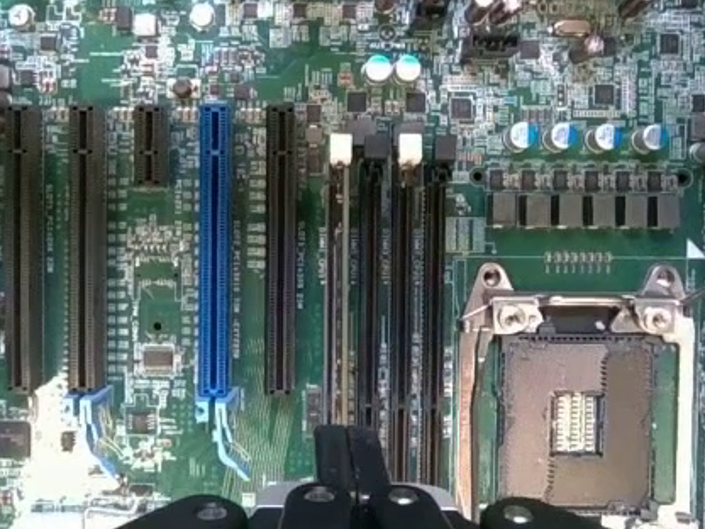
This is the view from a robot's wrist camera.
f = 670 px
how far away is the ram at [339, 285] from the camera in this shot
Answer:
The ram at [339, 285] sits about 8.5 inches away.
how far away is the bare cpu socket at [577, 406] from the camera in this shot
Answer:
The bare cpu socket at [577, 406] sits about 8.7 inches away.
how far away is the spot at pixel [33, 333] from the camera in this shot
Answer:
The spot at pixel [33, 333] sits about 8.0 inches away.
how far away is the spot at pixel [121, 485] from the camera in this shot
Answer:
The spot at pixel [121, 485] sits about 8.4 inches away.
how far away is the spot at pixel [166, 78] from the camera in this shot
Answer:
The spot at pixel [166, 78] sits about 8.2 inches away.
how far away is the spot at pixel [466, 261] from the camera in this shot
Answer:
The spot at pixel [466, 261] sits about 8.6 inches away.
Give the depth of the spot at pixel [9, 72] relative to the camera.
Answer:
The camera is 8.0 inches from the spot at pixel [9, 72].
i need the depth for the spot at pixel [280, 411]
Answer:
8.5 inches, roughly.
